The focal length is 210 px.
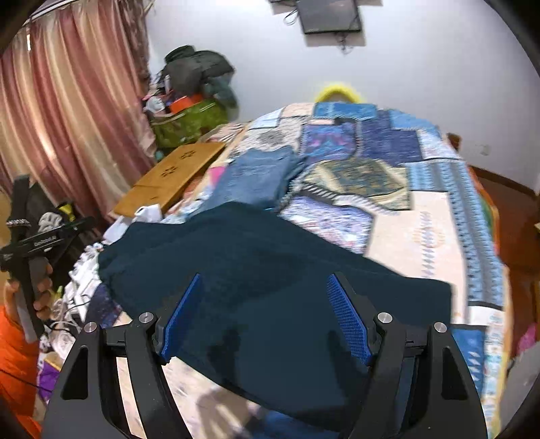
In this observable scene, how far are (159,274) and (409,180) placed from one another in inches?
20.80

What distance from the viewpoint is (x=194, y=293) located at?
10.0cm

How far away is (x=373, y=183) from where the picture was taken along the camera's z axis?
39.3 cm

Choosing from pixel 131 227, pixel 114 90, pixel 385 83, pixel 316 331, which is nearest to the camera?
pixel 316 331

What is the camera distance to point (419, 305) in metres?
0.161

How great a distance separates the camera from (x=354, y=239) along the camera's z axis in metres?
0.313

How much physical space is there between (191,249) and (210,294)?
0.096 meters

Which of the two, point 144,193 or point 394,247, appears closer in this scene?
point 394,247

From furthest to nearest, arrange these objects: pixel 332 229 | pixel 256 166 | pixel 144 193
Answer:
pixel 144 193 > pixel 256 166 > pixel 332 229

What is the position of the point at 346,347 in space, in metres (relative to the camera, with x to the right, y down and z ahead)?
(0.073, 0.109, 0.150)

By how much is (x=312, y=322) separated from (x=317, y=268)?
6.8 centimetres

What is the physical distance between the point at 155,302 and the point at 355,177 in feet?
1.383

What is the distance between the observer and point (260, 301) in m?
0.204

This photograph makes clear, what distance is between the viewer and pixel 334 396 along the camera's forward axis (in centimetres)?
11.7

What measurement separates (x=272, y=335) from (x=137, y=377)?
0.489 feet

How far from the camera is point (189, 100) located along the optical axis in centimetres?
133.8

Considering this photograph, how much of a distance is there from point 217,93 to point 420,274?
1800 mm

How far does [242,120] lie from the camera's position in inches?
68.74

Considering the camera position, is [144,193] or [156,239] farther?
[144,193]

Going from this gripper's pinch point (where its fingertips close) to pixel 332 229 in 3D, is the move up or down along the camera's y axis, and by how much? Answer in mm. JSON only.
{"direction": "up", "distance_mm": 28}

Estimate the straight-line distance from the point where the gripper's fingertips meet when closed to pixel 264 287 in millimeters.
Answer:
94

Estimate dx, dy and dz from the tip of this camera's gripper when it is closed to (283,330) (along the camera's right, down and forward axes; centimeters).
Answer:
(1.7, 6.2, 4.6)

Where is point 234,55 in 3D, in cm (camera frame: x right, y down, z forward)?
(-24.1, -136.7, 127.4)

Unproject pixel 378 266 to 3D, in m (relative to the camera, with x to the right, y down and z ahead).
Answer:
(0.137, 0.050, 0.220)

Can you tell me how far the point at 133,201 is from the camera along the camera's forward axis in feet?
2.374

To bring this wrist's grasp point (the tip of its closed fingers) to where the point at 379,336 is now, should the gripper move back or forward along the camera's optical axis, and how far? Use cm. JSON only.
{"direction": "back", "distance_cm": 6.6}
